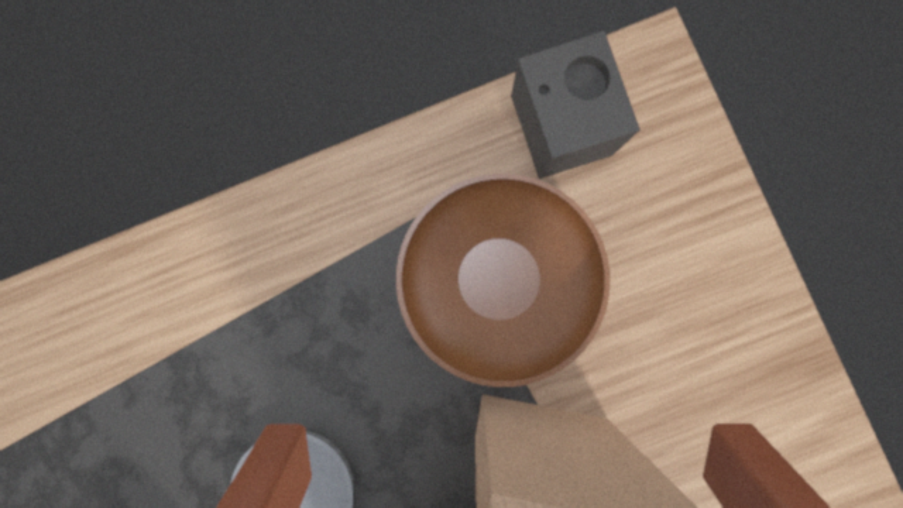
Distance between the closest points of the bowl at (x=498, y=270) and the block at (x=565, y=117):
11 mm
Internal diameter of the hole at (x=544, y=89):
7 mm
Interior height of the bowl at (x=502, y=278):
34 mm
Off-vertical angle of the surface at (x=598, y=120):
90 deg
